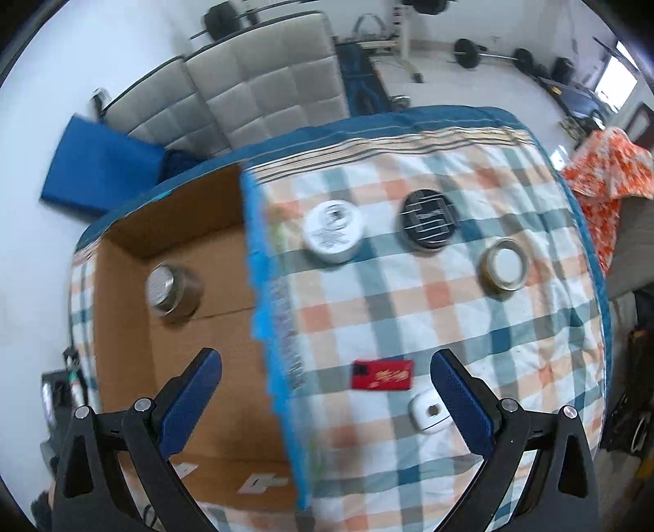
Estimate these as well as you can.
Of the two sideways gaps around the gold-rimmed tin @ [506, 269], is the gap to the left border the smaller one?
No
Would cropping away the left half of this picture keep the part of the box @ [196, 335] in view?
No
